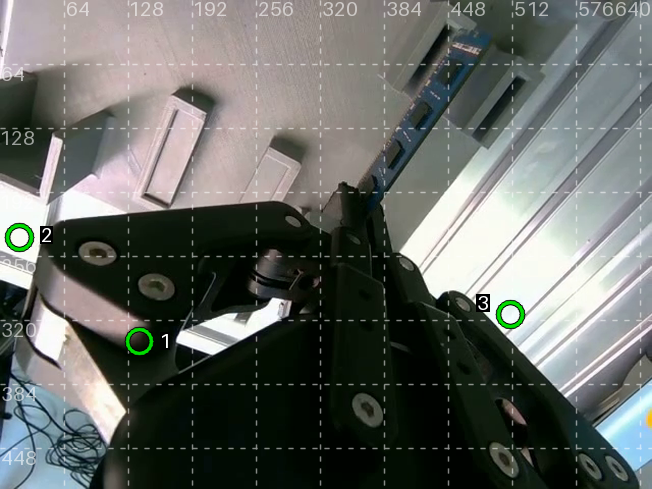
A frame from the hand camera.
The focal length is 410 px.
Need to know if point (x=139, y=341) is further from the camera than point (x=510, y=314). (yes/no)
no
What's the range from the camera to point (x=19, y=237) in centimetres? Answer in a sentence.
Looking through the camera, point (x=19, y=237) is about 23 cm away.
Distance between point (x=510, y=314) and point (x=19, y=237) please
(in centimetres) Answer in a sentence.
The vector from point (x=510, y=314) to point (x=19, y=237) has a length of 30 cm.
